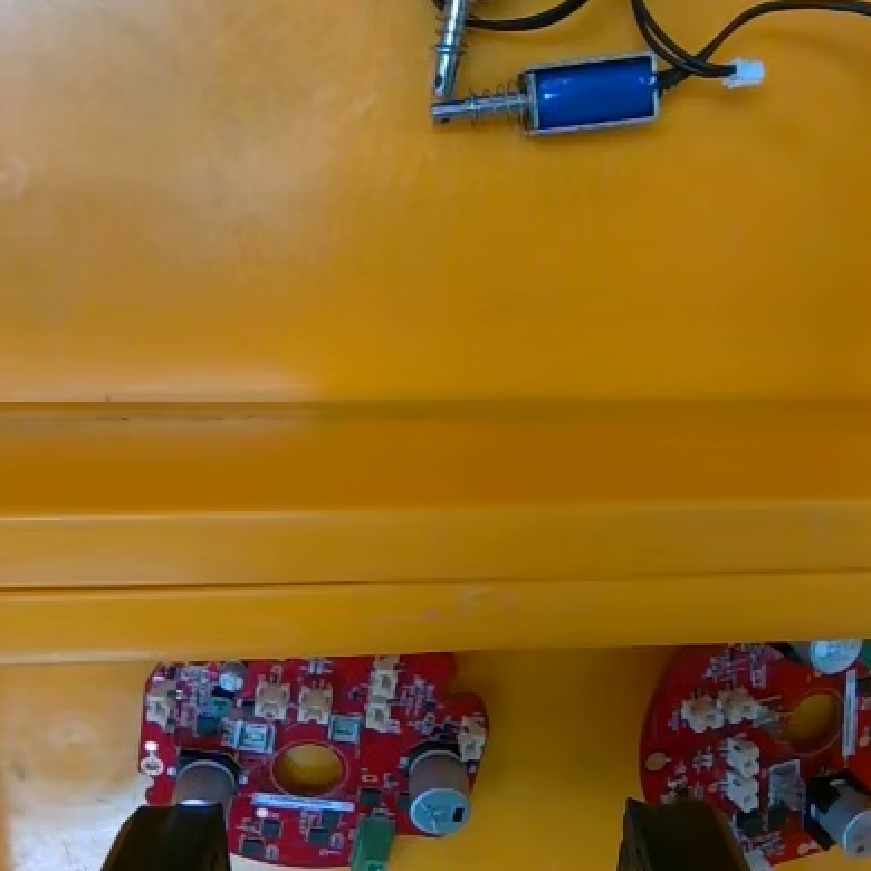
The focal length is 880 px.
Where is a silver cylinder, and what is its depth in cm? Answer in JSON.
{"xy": [436, 787], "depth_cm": 22.5}
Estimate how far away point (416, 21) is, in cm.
20.2
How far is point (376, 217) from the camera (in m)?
0.212
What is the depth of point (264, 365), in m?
0.219
